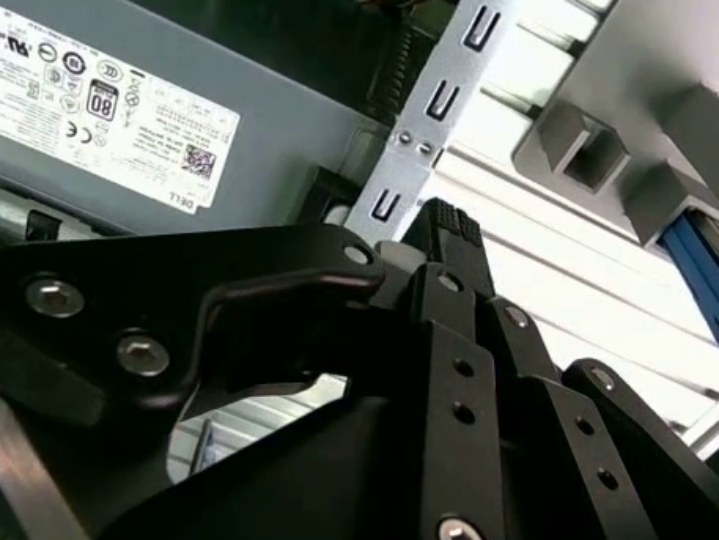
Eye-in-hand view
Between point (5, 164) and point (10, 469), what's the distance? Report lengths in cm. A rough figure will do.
18cm
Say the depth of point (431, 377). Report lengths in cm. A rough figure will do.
9cm
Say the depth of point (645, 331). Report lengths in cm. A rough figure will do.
42cm
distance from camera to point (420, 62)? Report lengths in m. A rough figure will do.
0.27m
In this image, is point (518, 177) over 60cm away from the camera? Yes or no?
no
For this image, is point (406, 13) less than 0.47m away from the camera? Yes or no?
yes
